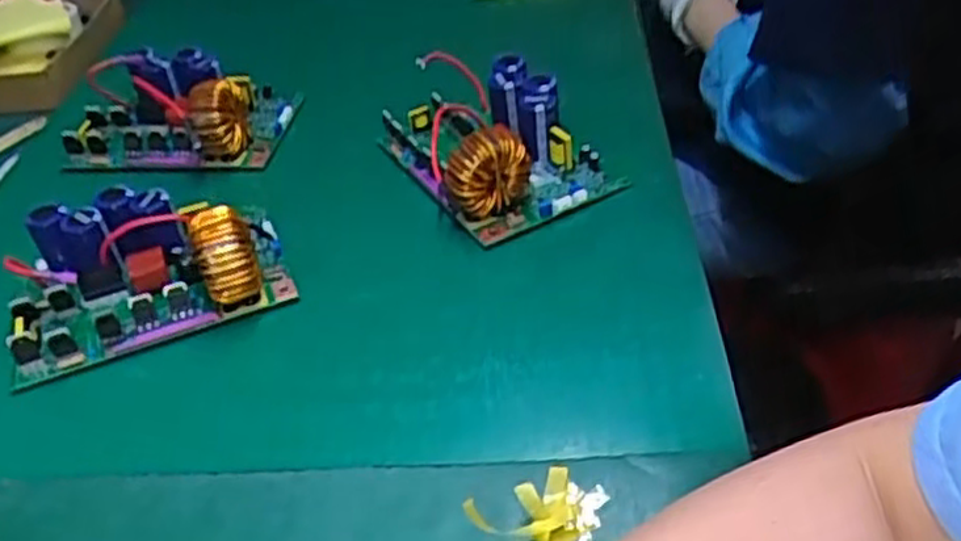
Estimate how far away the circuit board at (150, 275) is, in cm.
63.1
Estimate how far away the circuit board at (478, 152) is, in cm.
73.8
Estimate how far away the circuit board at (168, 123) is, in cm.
81.2
